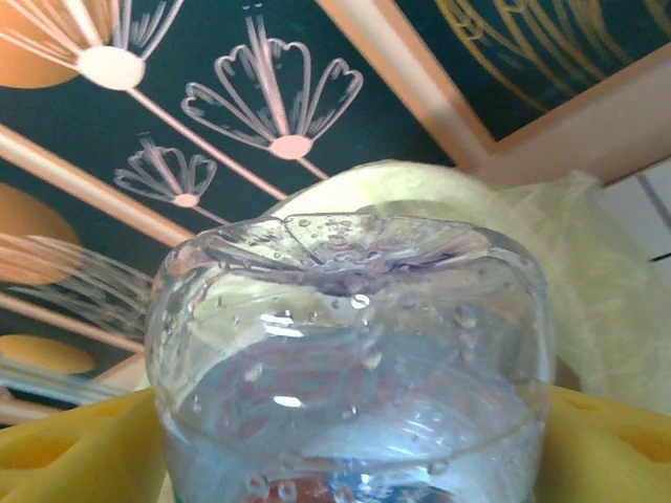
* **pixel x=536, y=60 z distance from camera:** 34.9 centimeters
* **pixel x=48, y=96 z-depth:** 37.9 centimeters
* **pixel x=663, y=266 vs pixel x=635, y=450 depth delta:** 30.1 centimeters
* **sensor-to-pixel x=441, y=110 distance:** 38.9 centimeters
